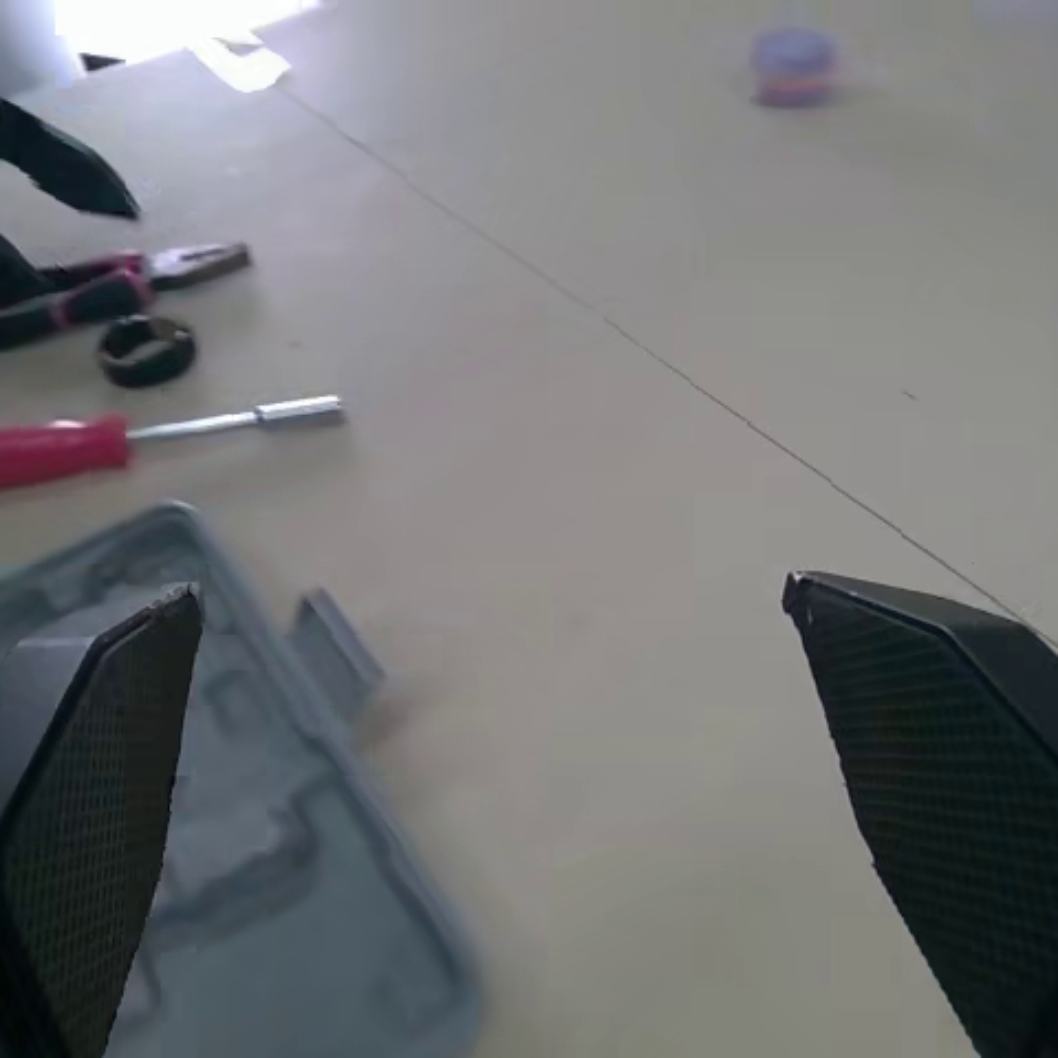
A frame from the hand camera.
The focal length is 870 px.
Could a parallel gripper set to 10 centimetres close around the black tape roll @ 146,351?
yep
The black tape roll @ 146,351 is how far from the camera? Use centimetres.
39.9 centimetres from the camera.
